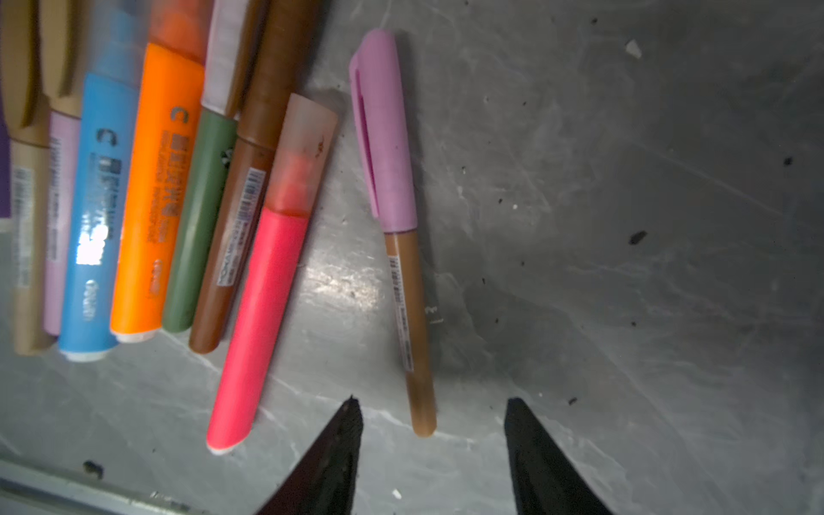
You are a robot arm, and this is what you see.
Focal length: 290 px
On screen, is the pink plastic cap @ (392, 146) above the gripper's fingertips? yes
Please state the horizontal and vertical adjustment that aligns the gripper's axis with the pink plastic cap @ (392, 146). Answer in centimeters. 1.1 to the left / 7.3 up
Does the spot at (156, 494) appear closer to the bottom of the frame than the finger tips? yes
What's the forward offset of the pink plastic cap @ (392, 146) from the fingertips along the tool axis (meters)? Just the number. 0.038
